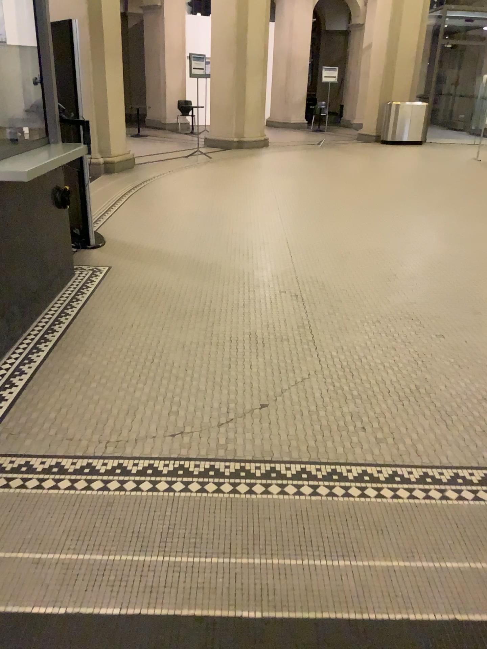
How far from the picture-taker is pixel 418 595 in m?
1.67

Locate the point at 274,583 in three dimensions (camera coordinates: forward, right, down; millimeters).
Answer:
(1701, 99, 840)

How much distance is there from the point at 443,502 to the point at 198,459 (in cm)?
98

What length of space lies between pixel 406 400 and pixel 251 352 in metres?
0.90

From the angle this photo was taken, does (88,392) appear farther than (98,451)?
Yes

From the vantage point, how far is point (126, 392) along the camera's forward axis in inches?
105

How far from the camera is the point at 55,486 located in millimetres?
2064

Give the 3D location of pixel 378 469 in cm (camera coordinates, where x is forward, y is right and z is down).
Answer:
(221, 56, 62)

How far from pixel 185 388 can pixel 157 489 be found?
0.74m

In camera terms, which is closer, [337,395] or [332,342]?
[337,395]

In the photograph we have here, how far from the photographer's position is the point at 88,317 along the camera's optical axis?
3.51 meters

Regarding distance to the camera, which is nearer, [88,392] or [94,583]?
[94,583]

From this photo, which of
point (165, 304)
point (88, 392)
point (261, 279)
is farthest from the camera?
point (261, 279)

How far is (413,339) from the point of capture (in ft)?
11.0

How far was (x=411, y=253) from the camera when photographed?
4969 millimetres

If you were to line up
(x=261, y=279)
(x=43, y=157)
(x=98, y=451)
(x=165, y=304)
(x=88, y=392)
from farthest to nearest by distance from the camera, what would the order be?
(x=261, y=279)
(x=165, y=304)
(x=43, y=157)
(x=88, y=392)
(x=98, y=451)

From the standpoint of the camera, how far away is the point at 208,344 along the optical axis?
3.19m

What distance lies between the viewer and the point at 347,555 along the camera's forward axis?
1.81 metres

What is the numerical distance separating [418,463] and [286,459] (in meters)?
0.55

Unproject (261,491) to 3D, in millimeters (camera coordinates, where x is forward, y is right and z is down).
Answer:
(2074, 72, 672)

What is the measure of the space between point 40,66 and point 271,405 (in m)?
2.71

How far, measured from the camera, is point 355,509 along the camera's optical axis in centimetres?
200

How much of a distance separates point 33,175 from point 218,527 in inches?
84.6
